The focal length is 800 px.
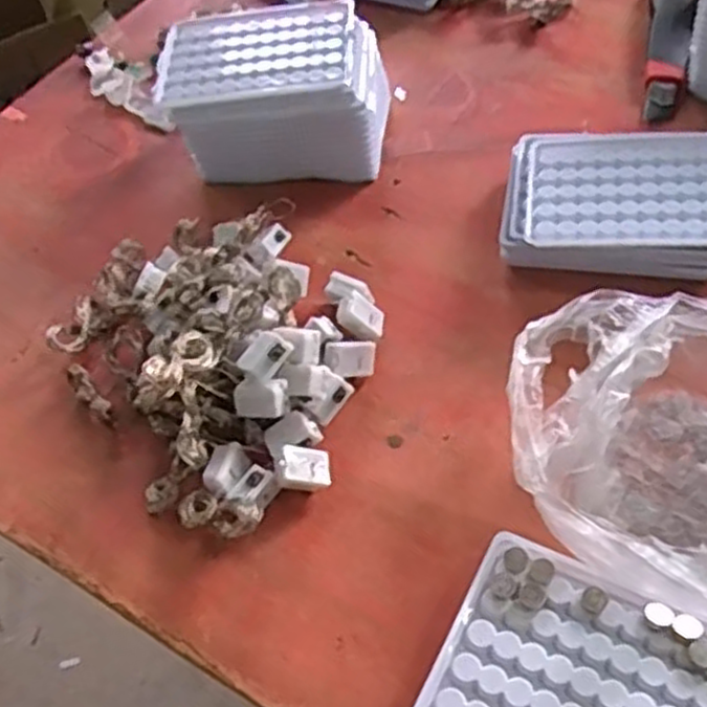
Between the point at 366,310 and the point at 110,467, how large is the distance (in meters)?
0.17

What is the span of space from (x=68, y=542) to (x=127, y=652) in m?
0.57

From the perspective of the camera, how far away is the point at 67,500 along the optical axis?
0.44 metres

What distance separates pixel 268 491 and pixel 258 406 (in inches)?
1.75

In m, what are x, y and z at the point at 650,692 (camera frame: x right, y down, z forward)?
(0.121, 0.139, 0.316)

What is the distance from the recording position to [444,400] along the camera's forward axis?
17.50 inches

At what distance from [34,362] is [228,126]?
0.645 ft

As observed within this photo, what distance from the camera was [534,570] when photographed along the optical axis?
0.35 meters

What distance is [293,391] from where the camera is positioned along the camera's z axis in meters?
0.42

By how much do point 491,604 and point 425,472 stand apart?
91mm

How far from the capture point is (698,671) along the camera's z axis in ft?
1.04

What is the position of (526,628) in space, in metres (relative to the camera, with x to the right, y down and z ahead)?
(0.075, 0.119, 0.339)

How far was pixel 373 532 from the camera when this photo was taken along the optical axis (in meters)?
0.40

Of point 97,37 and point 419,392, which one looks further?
point 97,37

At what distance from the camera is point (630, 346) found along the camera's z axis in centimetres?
37.9

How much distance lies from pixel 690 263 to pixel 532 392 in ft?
0.49

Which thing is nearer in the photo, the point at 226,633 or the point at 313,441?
the point at 226,633

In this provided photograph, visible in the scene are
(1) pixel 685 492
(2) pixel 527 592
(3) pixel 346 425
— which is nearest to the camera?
(2) pixel 527 592

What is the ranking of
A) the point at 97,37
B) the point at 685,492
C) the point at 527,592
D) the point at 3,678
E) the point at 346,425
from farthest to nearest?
the point at 3,678 → the point at 97,37 → the point at 346,425 → the point at 685,492 → the point at 527,592

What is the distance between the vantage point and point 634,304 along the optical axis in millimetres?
396

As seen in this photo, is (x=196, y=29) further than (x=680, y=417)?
Yes

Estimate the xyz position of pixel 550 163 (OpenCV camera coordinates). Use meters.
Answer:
(0.122, -0.117, 0.495)

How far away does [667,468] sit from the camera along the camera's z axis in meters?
0.40
